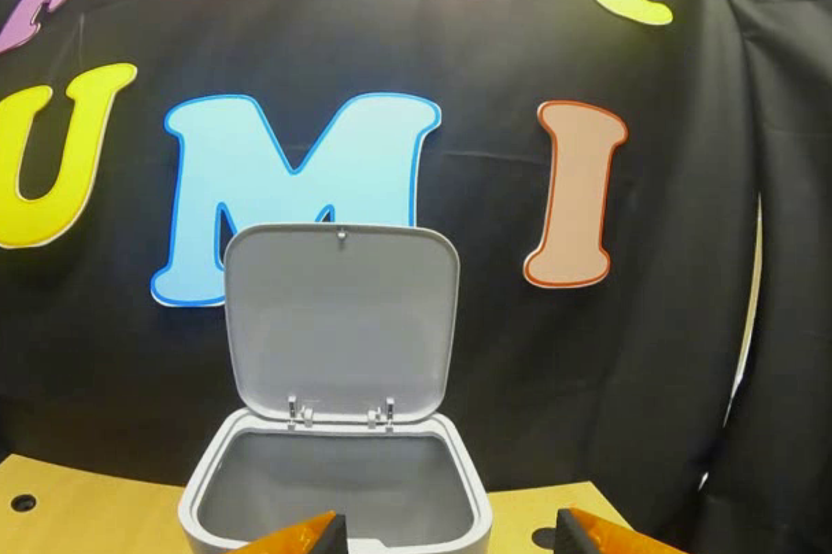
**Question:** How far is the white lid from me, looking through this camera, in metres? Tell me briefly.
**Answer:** Approximately 0.337 m.

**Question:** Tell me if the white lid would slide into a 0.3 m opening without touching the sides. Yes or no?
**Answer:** yes

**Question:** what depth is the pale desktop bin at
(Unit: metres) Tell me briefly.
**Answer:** It's 0.386 m away.

